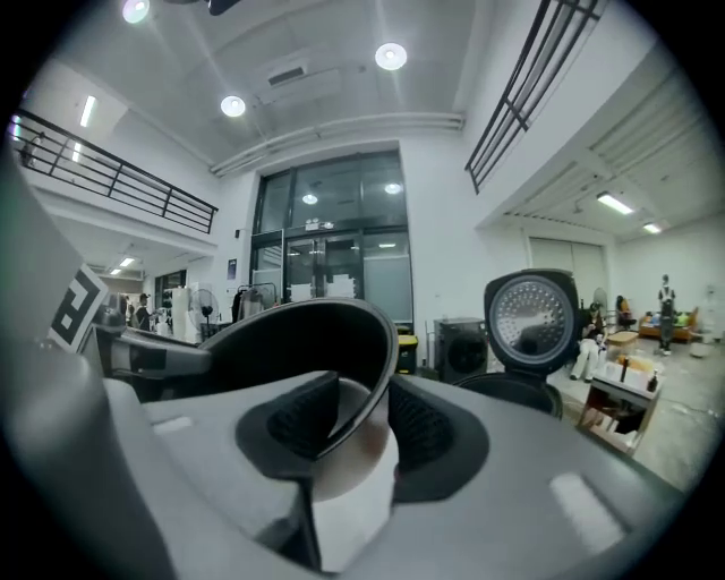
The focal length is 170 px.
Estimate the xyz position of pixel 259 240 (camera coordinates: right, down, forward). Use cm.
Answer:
(-240.5, -117.6, 349.4)

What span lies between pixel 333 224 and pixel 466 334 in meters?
2.97

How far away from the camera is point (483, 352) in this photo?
1.80 m

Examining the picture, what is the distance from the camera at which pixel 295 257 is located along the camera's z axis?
3.41 metres

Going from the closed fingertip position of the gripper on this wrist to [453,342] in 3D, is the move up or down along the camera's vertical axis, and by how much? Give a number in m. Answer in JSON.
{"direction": "down", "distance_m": 0.565}

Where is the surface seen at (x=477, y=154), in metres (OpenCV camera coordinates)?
(2.035, -2.467, 2.233)

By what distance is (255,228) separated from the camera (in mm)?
3580

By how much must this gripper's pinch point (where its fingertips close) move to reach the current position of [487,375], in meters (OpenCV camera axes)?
(0.354, 0.183, 0.283)

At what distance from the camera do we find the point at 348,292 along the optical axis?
10.631ft

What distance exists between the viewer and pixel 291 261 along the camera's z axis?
11.228 feet

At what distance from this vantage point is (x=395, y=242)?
319.5cm

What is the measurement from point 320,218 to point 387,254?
1660mm

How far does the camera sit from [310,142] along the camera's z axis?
304.4cm

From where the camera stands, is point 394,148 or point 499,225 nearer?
point 499,225

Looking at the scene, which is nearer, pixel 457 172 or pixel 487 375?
pixel 487 375

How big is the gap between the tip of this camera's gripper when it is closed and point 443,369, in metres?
2.25

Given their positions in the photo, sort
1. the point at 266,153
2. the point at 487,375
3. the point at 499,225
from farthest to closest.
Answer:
the point at 266,153 → the point at 499,225 → the point at 487,375

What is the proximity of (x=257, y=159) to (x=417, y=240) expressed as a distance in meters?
4.17

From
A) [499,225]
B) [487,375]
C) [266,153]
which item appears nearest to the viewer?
[487,375]

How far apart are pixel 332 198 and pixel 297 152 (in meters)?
1.53

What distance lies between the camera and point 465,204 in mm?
2698

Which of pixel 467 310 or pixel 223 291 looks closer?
pixel 467 310

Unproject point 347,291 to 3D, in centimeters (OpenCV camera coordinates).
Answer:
(-32.6, 0.2, 324.3)

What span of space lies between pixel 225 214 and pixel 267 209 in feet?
3.71

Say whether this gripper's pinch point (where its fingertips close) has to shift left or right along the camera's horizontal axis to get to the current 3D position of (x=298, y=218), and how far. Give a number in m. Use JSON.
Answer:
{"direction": "left", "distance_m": 1.470}

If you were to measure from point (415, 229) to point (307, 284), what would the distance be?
2.32 meters

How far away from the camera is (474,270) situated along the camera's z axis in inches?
104.04
